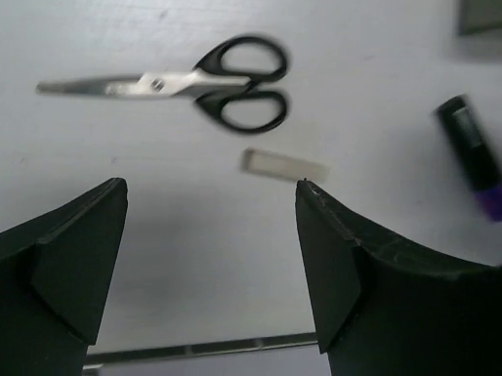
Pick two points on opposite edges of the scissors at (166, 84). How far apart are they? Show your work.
Real size ≈ 13.9 cm
Edge pixels: (38, 84), (261, 84)
Size in the image = 261 − 38 = 223 px
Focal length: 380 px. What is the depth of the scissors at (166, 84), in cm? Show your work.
Distance = focal length × real size ÷ size in the image = 380 × 13.9 ÷ 223 = 23.7 cm
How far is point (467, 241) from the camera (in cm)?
31.5
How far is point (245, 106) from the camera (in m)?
0.26
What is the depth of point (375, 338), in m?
0.07
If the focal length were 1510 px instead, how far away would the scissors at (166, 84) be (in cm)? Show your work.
Distance = focal length × real size ÷ size in the image = 1510 × 13.9 ÷ 223 = 94.1 cm
